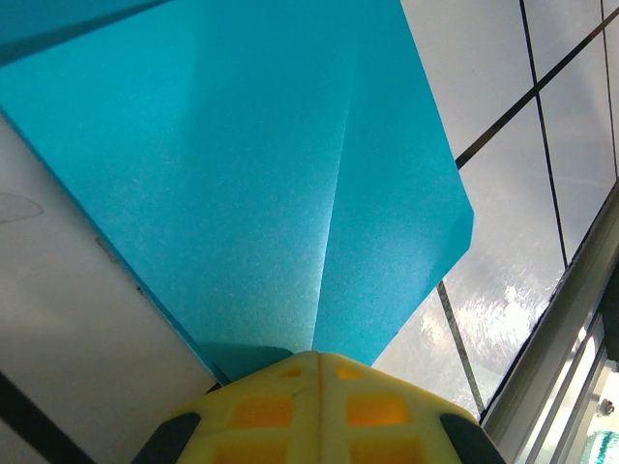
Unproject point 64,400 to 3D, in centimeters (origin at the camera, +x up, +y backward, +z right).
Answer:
(-2.7, -6.2, -4.0)

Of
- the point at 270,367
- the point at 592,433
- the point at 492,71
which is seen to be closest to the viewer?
the point at 270,367

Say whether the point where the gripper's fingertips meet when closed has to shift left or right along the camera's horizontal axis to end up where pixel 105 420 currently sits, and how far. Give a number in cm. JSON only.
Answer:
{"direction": "left", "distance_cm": 3.7}

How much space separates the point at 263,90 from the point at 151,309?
0.049 metres

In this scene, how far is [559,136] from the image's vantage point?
18.5 centimetres

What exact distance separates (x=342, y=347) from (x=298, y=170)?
4.7cm

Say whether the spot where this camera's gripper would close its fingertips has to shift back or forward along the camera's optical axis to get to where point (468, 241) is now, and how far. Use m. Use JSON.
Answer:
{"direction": "forward", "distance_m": 0.043}

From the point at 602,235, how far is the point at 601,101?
0.081 metres

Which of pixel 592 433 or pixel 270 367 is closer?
pixel 270 367

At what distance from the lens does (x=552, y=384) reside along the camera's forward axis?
19.8 cm

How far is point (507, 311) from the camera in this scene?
0.534 feet

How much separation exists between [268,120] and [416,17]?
0.209 feet

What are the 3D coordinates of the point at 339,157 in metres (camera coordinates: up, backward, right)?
(0.019, -0.095, 0.008)

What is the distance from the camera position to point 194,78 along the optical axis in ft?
0.233

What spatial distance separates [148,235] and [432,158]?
0.089 m

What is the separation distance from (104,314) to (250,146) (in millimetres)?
42

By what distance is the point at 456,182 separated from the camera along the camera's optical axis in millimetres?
129

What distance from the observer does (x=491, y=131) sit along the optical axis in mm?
144

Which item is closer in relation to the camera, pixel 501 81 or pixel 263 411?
pixel 263 411

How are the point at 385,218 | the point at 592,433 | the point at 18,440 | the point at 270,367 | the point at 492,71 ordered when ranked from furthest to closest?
1. the point at 592,433
2. the point at 492,71
3. the point at 385,218
4. the point at 270,367
5. the point at 18,440

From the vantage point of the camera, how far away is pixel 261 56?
80mm

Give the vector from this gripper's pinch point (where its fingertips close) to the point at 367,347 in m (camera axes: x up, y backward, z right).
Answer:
(0.003, -0.012, 0.015)

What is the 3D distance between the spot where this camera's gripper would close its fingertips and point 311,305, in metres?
0.017

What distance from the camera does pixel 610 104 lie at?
0.233m

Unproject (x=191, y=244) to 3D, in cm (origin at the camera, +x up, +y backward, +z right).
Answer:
(-0.2, -7.3, -2.2)

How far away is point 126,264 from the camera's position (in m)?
0.066
